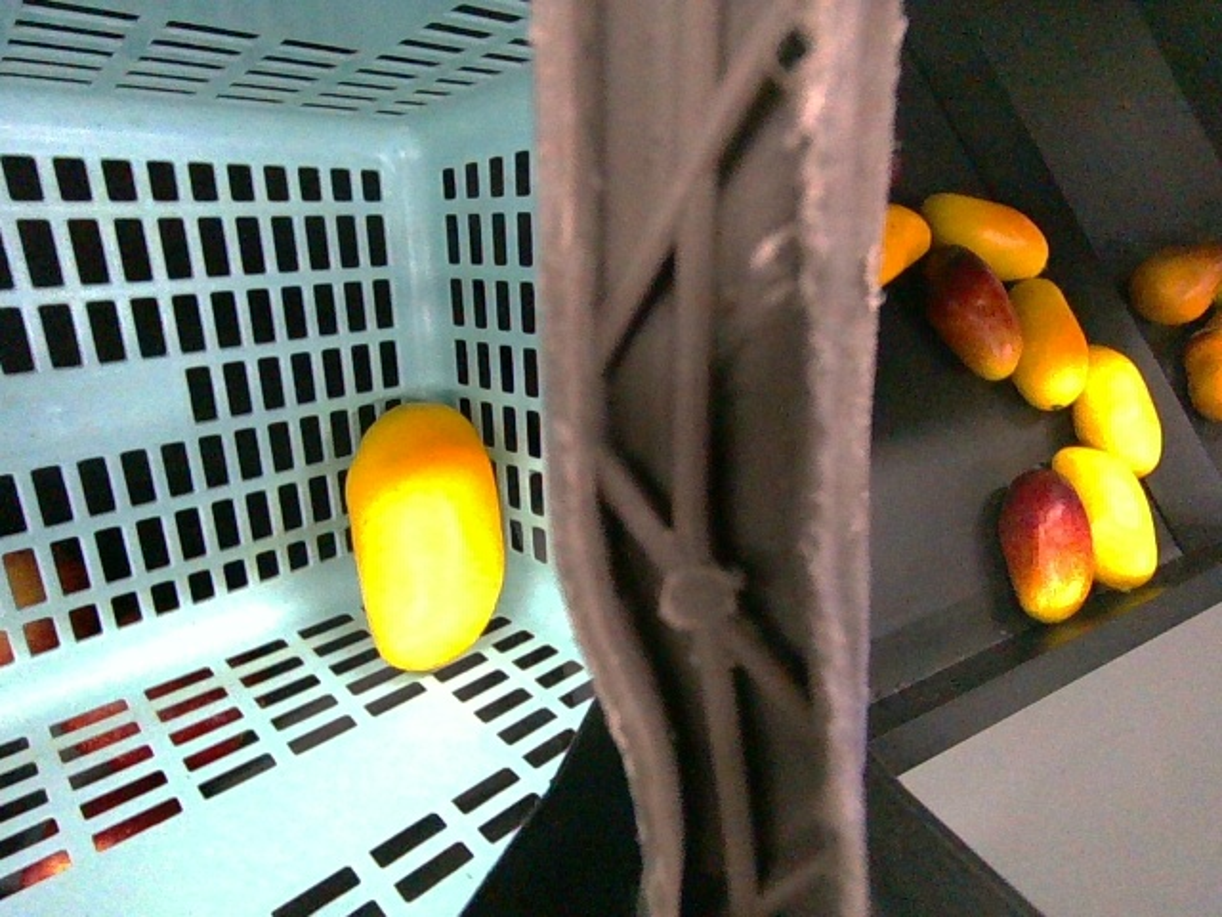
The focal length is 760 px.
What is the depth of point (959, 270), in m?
0.61
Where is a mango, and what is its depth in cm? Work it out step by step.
Pixel: (1110, 488)
Edge pixels: (1085, 447), (1140, 586)
Size in pixels = √((1140 - 1085)² + (586 - 447)²) = 149 px
Real size ≈ 12.2 cm
Depth = focal length · real size / size in pixels = 760 · 12.2 / 149 = 62.2 cm
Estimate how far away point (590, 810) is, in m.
0.06
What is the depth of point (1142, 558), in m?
0.62
